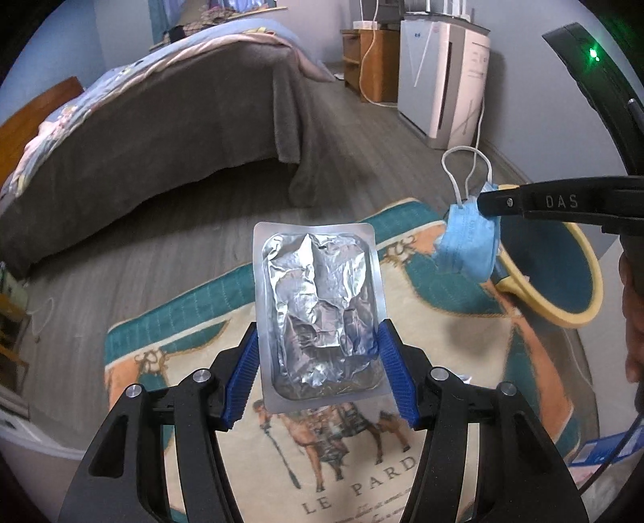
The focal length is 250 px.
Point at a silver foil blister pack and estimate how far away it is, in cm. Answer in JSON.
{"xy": [320, 309], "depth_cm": 11.3}
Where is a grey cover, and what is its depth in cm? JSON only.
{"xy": [236, 104], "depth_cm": 48.2}
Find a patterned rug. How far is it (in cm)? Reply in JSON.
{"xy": [343, 462], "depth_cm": 17.1}
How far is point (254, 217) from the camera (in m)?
0.696
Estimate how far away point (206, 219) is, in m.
0.711
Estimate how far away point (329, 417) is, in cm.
19.9
